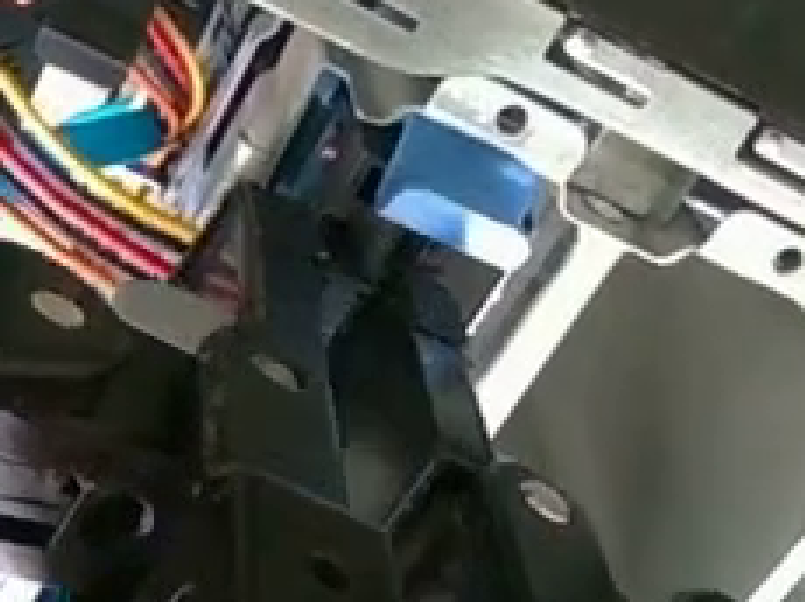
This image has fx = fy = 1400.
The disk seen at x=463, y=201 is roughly 0.7 in across.
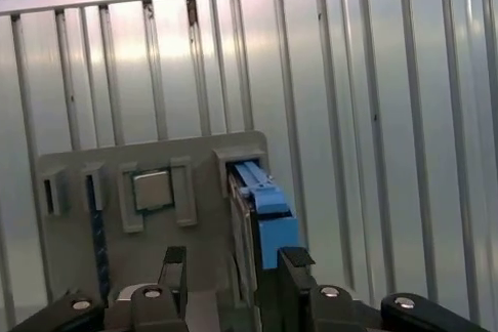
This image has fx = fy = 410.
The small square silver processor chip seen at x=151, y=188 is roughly 1.3 in across.
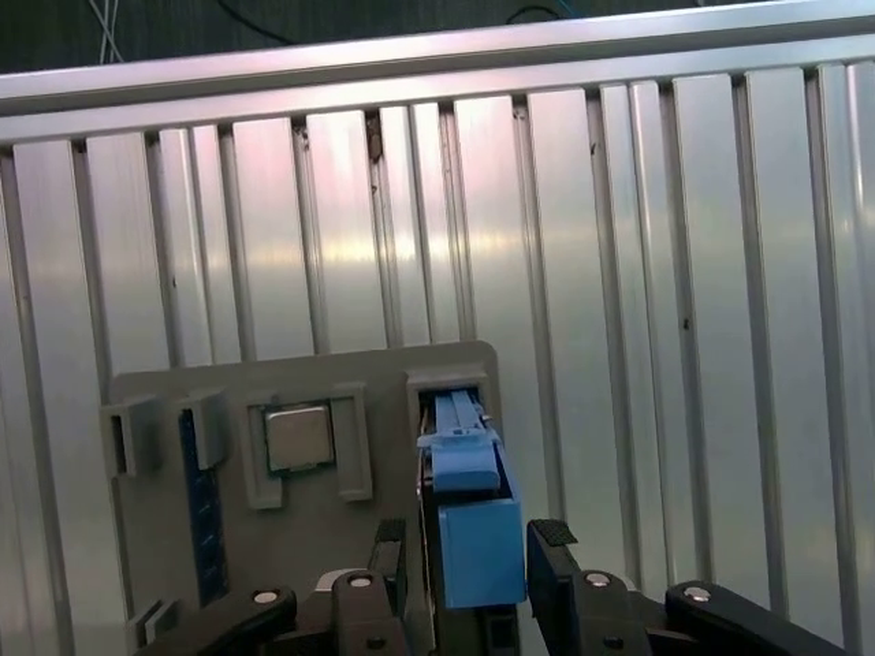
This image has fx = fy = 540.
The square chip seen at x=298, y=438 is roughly 1.3 in across.
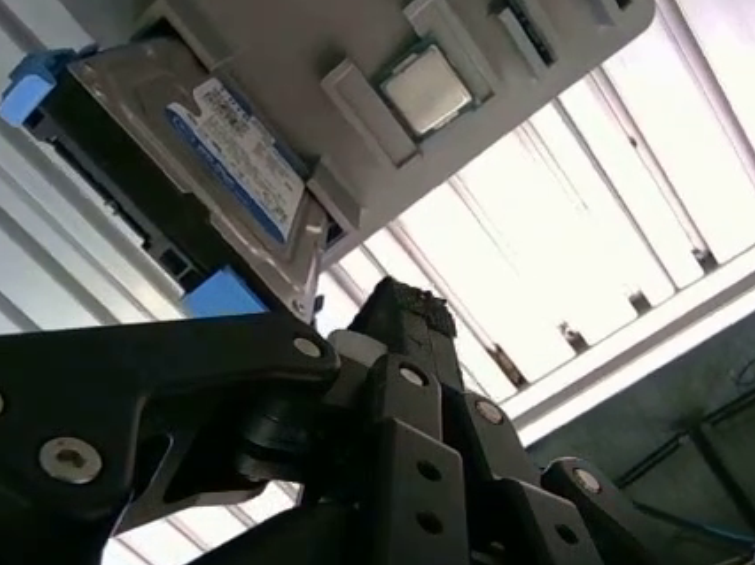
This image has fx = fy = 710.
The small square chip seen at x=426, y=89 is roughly 1.2 in across.
